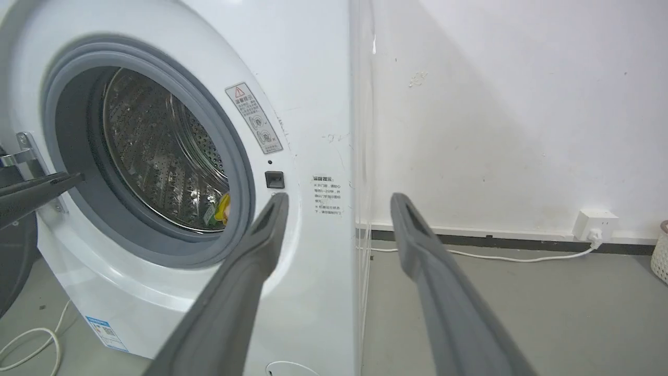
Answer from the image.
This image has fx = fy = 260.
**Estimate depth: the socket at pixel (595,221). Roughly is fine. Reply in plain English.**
73 centimetres.

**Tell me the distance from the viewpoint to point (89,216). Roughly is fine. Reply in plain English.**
41 centimetres or so.

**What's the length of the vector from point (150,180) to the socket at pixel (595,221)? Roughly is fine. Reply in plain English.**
Approximately 119 centimetres.

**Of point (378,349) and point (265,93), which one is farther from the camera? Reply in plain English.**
Point (378,349) sits farther back.

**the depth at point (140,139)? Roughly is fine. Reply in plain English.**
I'd estimate 52 centimetres.

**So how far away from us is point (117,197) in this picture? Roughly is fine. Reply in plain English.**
46 centimetres, roughly.

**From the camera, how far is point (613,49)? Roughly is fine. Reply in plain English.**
Estimated at 59 centimetres.

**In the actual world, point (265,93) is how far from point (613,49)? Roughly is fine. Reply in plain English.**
Approximately 87 centimetres.

